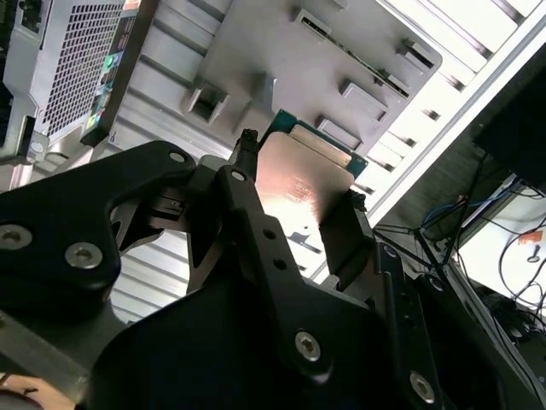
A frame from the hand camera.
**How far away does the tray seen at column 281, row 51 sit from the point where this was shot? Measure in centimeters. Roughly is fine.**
36

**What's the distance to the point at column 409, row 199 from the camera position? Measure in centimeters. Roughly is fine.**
144

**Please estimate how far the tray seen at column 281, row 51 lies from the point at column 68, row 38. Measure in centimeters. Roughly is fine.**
20

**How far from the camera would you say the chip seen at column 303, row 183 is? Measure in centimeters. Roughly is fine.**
14

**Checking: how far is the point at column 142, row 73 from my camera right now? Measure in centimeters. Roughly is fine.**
37

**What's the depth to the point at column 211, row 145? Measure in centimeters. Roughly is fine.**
42

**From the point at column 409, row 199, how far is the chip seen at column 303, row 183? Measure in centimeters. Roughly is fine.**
142

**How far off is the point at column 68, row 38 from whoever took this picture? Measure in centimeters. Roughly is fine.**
23

